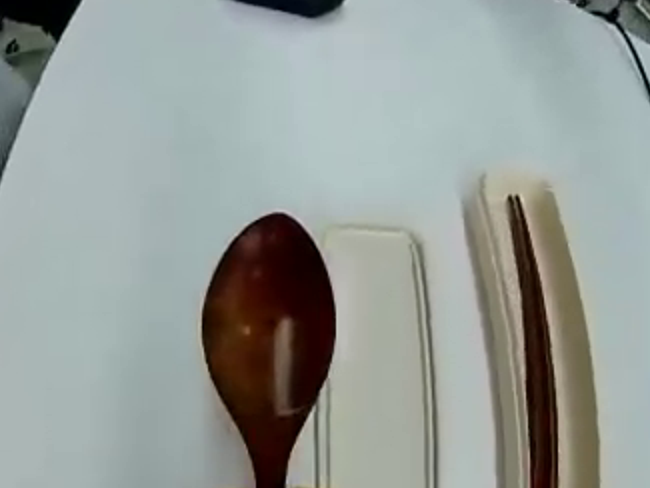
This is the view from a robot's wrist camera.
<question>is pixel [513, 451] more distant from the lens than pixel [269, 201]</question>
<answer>No.</answer>
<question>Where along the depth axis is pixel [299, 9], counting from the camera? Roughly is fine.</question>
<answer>281 millimeters.</answer>
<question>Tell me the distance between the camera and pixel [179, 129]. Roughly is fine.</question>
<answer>227 millimeters.</answer>
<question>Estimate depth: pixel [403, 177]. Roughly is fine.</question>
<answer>234 millimeters.</answer>
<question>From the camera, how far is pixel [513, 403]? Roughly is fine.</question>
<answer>174 millimeters.</answer>
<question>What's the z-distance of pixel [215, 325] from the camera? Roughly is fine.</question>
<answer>123 millimeters.</answer>
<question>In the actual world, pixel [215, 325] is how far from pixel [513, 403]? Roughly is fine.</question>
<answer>141 millimeters.</answer>
